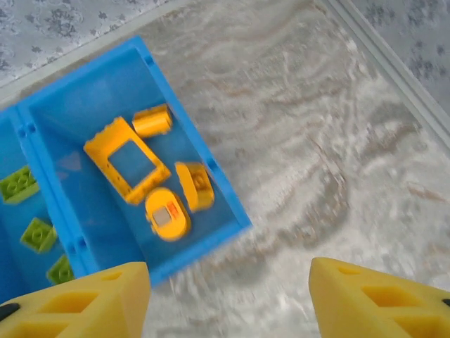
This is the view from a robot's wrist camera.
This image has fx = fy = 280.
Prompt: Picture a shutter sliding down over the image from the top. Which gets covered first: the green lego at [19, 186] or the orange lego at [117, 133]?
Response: the orange lego

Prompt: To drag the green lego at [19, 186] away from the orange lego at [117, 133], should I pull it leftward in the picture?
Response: yes

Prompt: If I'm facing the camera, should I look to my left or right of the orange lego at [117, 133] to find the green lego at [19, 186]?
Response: right

